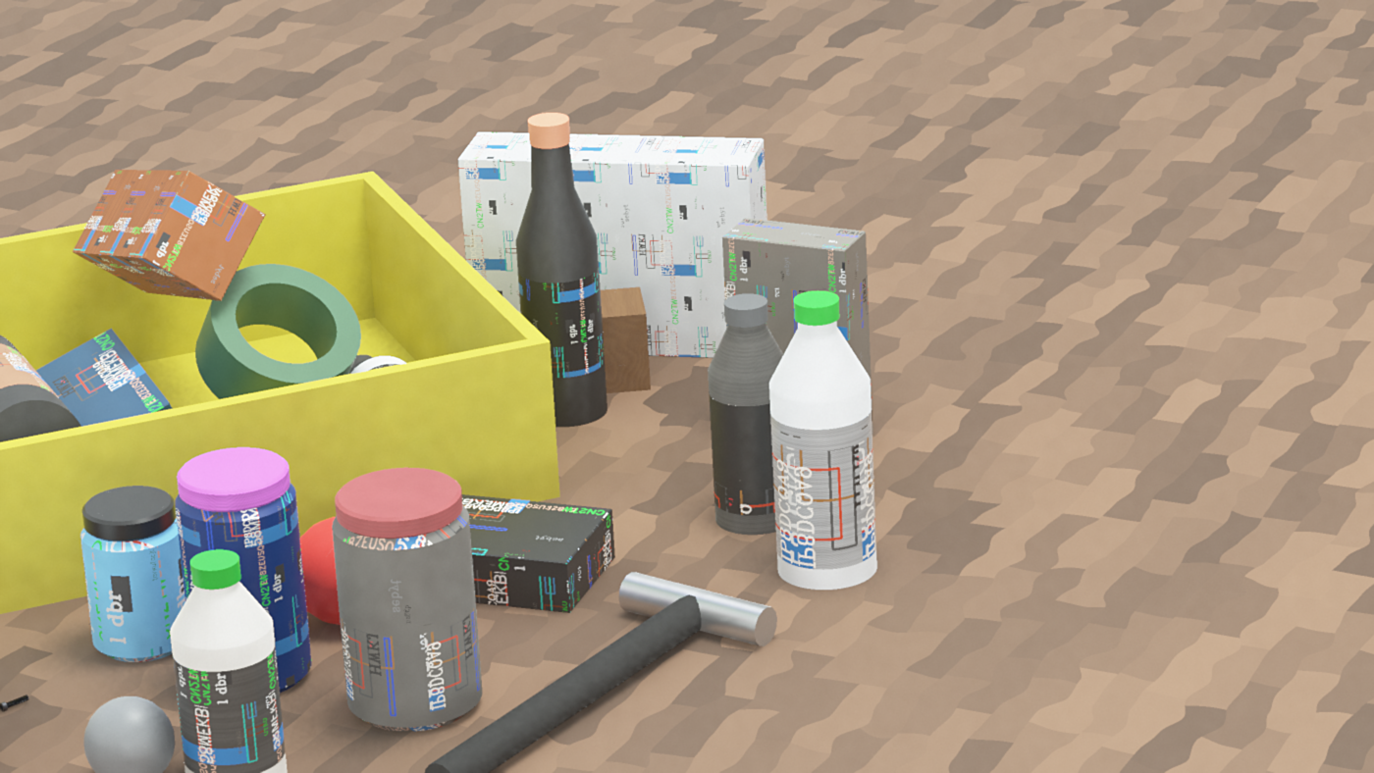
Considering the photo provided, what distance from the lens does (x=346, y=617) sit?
275.1 centimetres

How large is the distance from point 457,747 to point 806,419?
0.358m

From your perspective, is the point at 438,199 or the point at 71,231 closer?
the point at 71,231

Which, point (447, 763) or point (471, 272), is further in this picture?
point (471, 272)

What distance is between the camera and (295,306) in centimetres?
318.3

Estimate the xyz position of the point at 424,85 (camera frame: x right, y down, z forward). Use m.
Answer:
(-0.240, -0.275, 3.951)

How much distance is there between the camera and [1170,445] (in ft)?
10.240

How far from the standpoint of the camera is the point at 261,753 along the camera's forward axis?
105.83 inches

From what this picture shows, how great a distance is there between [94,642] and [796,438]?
1.600ft

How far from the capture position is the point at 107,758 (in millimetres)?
2685

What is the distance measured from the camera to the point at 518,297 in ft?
10.925

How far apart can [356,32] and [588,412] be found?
3.261 feet

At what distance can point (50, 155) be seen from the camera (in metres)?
3.825

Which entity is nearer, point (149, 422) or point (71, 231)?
point (149, 422)

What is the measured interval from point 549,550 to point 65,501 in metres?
0.333

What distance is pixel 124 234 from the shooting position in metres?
3.166

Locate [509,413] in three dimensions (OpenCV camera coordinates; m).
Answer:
(-0.125, 0.019, 3.053)
